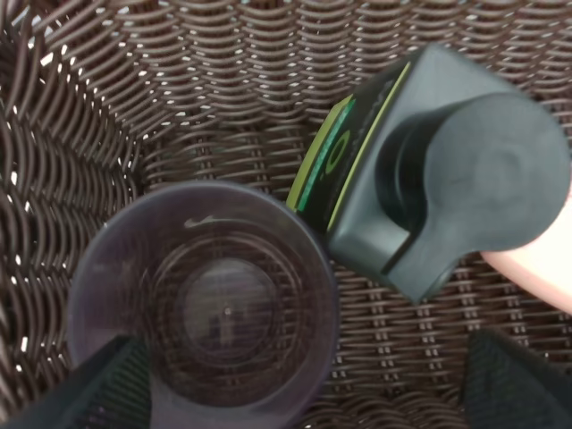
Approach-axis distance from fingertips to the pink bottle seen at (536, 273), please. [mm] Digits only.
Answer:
77
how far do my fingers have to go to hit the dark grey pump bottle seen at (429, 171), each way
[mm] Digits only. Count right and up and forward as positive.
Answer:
[24, 43, 0]
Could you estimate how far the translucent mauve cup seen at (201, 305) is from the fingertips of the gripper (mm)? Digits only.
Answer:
114
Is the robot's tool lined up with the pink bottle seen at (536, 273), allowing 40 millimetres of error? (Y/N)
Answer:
N
